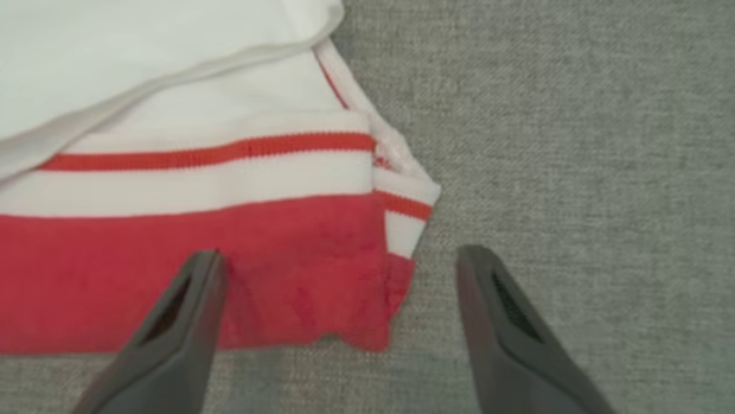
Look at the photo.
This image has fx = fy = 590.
depth to point (x=49, y=36): 0.110 m
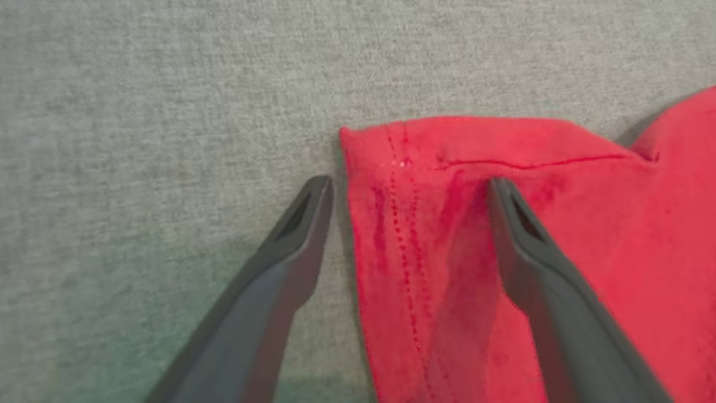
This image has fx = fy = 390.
depth to point (x=10, y=322): 0.085 m
